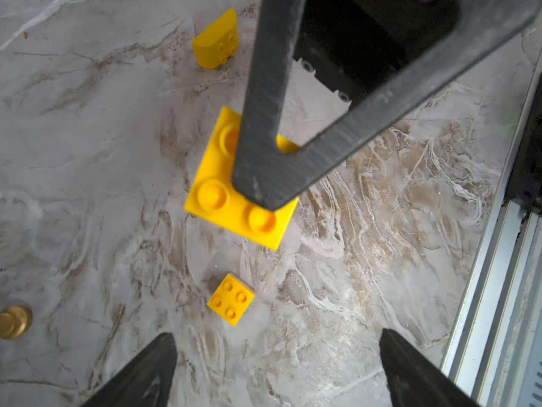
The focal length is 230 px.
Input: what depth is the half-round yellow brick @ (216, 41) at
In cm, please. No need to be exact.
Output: Approx. 27 cm.
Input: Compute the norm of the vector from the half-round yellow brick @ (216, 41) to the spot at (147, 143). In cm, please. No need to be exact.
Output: Approx. 13 cm.
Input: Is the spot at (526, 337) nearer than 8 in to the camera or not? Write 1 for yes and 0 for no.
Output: 0
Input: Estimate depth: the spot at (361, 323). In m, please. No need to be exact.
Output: Approx. 0.25 m.
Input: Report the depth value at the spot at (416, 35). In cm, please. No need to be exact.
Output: Approx. 6 cm.
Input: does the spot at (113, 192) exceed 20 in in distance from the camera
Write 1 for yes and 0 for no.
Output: 0
